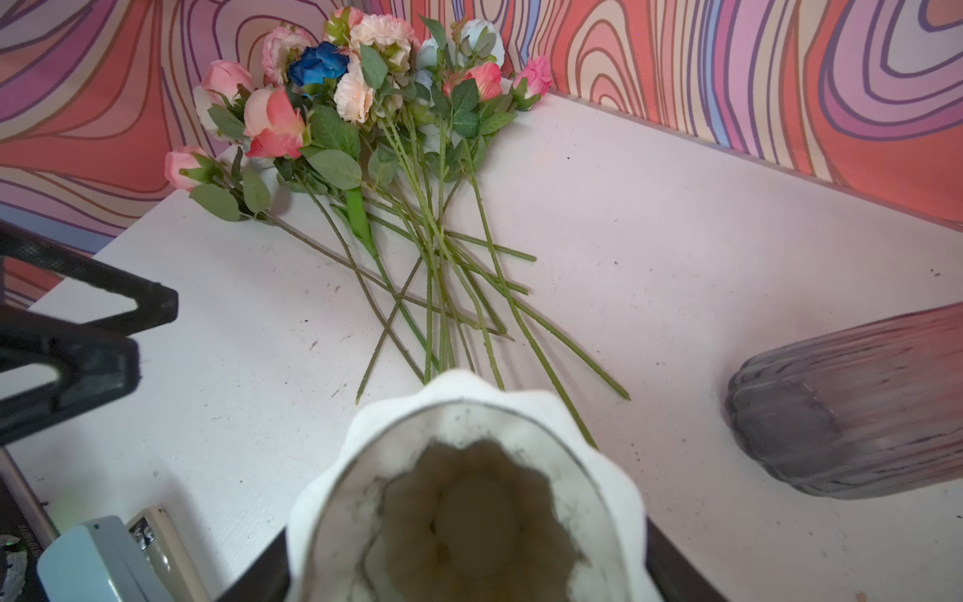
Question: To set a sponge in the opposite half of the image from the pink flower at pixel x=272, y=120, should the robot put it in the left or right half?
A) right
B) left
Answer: A) right

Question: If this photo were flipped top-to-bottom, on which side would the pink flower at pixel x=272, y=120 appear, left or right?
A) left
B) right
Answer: A) left

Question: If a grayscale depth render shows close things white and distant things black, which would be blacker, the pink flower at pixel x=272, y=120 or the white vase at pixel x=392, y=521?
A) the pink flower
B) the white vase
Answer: A) the pink flower

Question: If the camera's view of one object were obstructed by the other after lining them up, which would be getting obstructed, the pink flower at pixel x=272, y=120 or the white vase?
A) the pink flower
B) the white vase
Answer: A) the pink flower

